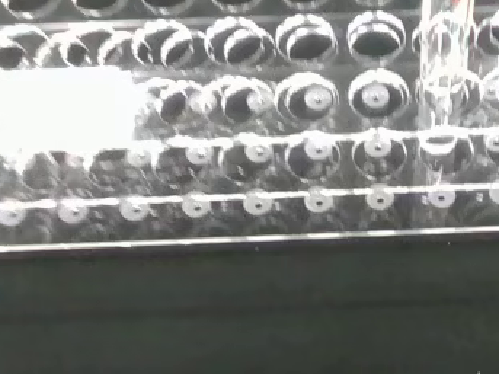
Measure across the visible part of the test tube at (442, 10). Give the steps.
Real size: about 1.6 cm
Edges: (422, 9), (472, 12)
Size in pixels = sqrt((472 - 422)^2 + (12 - 9)^2) = 50 px
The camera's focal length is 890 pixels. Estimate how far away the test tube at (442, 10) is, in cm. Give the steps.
Depth = focal length * real size / size in pixels = 890 * 1.6 / 50 = 28.5 cm
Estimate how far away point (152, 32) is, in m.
0.30
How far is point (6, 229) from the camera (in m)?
0.34
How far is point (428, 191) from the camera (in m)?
0.31
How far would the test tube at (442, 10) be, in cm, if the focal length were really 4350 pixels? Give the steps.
Depth = focal length * real size / size in pixels = 4350 * 1.6 / 50 = 139.2 cm
